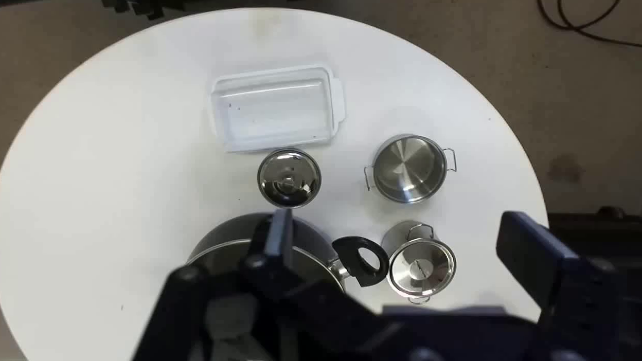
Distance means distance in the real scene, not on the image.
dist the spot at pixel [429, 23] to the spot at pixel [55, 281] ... 115.0 cm
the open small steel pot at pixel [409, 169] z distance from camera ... 53.7 cm
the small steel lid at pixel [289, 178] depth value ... 55.0 cm
